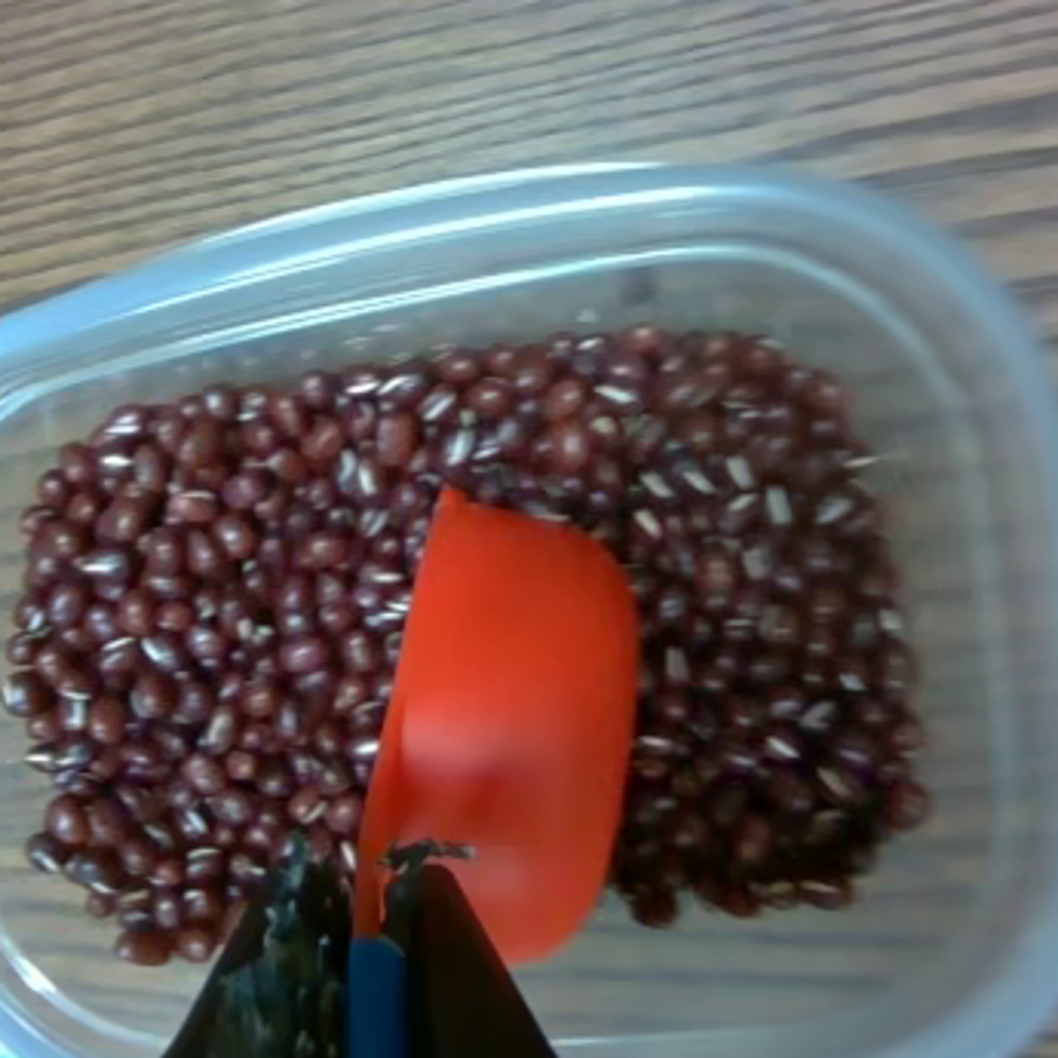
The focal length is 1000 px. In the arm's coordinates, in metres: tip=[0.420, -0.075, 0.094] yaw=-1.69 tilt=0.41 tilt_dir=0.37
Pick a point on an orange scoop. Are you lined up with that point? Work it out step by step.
Orange scoop: at (504, 749)
Going straight down, the gripper lands at: (423, 840)
Offset right in the image ≈ 0.008 m
Offset up in the image ≈ 0.009 m
Image right, in the arm's axes = (cos(yaw), sin(yaw)) = (cos(-1.69), sin(-1.69)) = (-0.119, -0.993)
Image up, in the arm's axes = (-sin(yaw), cos(yaw)) = (0.993, -0.119)
Move = offset right · image right + offset up · image up = 0.008 · (-0.119, -0.993) + 0.009 · (0.993, -0.119) = (0.008, -0.009) m
New position = tip + move = (0.420, -0.075) + (0.008, -0.009) = (0.428, -0.084) m
Distance to move = √(0.008² + (-0.009)²) = 0.012 m
Lined up (within 0.02 m)? 0.012 < 0.02, so yes
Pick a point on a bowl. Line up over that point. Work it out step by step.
Bowl: at (777, 262)
Going straight down, the gripper lands at: (423, 840)
Offset right in the image ≈ 0.039 m
Offset up in the image ≈ 0.068 m
Image right, in the arm's axes = (cos(yaw), sin(yaw)) = (cos(-1.69), sin(-1.69)) = (-0.119, -0.993)
Image up, in the arm's axes = (-sin(yaw), cos(yaw)) = (0.993, -0.119)
Move = offset right · image right + offset up · image up = 0.039 · (-0.119, -0.993) + 0.068 · (0.993, -0.119) = (0.063, -0.047) m
New position = tip + move = (0.420, -0.075) + (0.063, -0.047) = (0.483, -0.122) m
Distance to move = √(0.063² + (-0.047)²) = 0.079 m
Lined up before the move (within 0.02 m)? 0.079 ≥ 0.02, so no
